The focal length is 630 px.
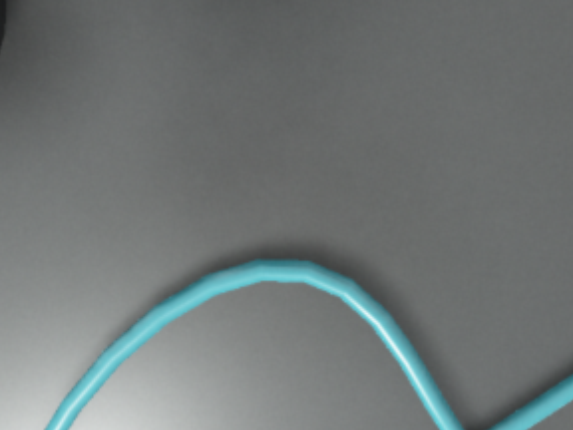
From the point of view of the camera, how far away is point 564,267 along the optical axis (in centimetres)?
17.1

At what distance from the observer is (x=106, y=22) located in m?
0.164

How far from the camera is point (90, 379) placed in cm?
17.1

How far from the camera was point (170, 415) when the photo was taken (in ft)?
0.586

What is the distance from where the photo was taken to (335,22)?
0.163 m

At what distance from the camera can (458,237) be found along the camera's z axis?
17.0cm

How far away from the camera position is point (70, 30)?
0.540 feet

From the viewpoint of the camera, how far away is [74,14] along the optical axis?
0.539 ft

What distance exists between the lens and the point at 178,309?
0.552 ft
